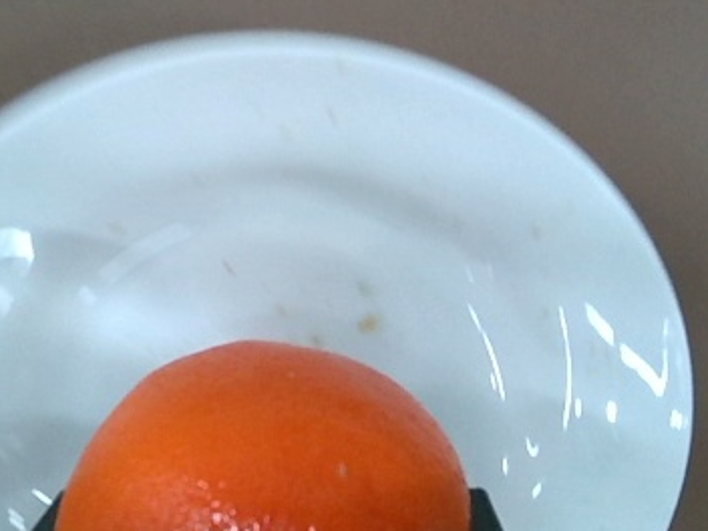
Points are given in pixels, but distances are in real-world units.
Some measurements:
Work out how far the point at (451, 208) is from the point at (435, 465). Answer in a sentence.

Measured point to point, the point at (451, 208) and the point at (435, 465) are 9cm apart.

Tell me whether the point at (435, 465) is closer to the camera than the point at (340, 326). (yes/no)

yes

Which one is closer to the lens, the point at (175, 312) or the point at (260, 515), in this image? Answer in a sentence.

Weighing the point at (175, 312) against the point at (260, 515) for camera distance, the nearer is the point at (260, 515).

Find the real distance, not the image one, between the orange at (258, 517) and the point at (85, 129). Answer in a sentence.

A straight line from the orange at (258, 517) to the point at (85, 129) would be 11cm long.

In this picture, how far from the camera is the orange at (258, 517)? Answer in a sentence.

Relative to the camera, the orange at (258, 517) sits at a depth of 12cm.

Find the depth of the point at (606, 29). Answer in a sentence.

The z-distance from the camera to the point at (606, 29) is 21cm.

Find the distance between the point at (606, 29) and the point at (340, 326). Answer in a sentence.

The vector from the point at (606, 29) to the point at (340, 326) has a length of 11cm.

